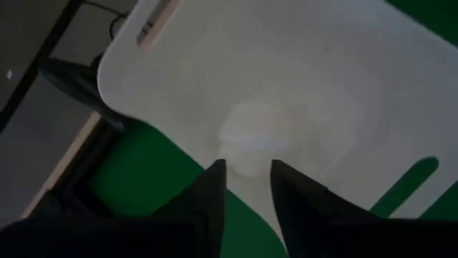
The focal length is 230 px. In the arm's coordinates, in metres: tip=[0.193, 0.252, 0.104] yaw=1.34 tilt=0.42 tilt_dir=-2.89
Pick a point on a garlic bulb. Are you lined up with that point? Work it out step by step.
Garlic bulb: pixel (250, 136)
Spot straight below the gripper: (265, 155)
Error right in the picture ≈ -0.013 m
Error up in the picture ≈ 0.016 m
Picture right, in the arm's axes = (cos(yaw), sin(yaw)) = (cos(1.34), sin(1.34)) = (0.229, 0.973)
Picture up, in the arm's axes = (-sin(yaw), cos(yaw)) = (-0.973, 0.229)
Move = error right × picture right + error up × picture up = -0.013 × (0.229, 0.973) + 0.016 × (-0.973, 0.229) = (-0.019, -0.009) m
New position = tip + move = (0.193, 0.252) + (-0.019, -0.009) = (0.174, 0.243) m
Length of the move = √((-0.019)² + (-0.009)²) = 0.021 m
Lined up (within 0.02 m)? 0.021 ≥ 0.02, so no
